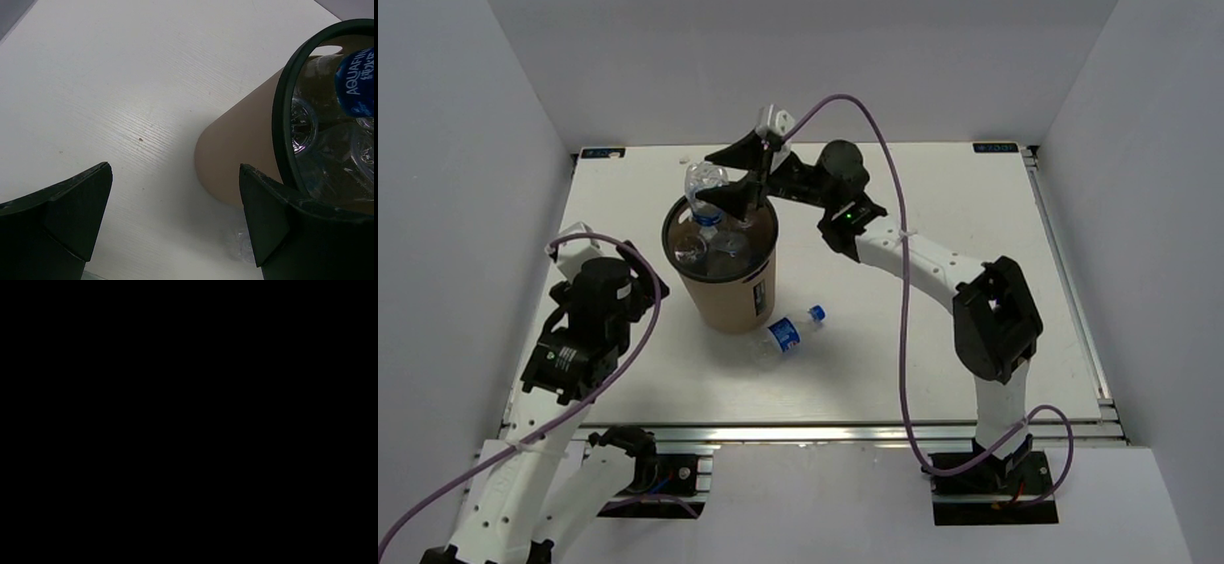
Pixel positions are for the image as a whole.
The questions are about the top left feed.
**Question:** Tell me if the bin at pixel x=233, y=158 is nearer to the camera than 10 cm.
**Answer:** No

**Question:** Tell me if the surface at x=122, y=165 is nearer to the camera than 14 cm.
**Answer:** No

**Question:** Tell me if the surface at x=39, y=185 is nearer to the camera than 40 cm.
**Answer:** Yes

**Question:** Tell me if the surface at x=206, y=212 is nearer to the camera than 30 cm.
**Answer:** No

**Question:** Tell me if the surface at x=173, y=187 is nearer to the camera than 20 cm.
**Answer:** No

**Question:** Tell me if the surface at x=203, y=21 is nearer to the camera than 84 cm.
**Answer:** Yes

